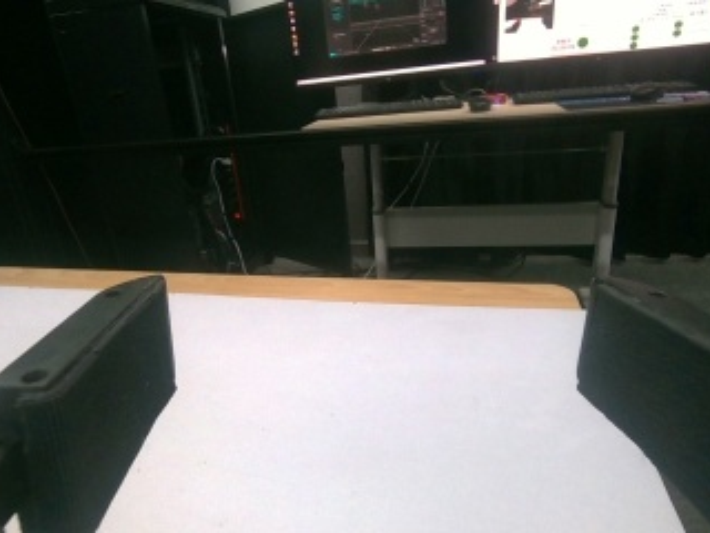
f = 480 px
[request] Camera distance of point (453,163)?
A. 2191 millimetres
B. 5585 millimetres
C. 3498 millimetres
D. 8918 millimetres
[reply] A. 2191 millimetres
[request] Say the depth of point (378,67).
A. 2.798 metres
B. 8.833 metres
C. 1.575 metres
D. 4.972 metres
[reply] C. 1.575 metres
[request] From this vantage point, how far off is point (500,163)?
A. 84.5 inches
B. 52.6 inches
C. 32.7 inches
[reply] A. 84.5 inches
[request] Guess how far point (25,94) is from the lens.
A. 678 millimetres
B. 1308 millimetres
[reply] B. 1308 millimetres
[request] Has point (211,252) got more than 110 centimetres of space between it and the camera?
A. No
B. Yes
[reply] B. Yes
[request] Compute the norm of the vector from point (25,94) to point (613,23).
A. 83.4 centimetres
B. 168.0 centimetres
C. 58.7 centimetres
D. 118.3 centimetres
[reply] B. 168.0 centimetres
